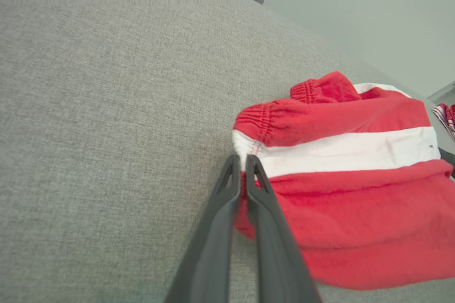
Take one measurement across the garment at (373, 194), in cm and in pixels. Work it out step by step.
Real size ≈ 19.6 cm
Opposite edges: (304, 81), (426, 280)
Size in pixels = √((426 − 304)² + (280 − 81)²) = 233 px
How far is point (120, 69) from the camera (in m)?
0.151
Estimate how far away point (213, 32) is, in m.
0.218
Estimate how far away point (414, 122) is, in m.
0.216
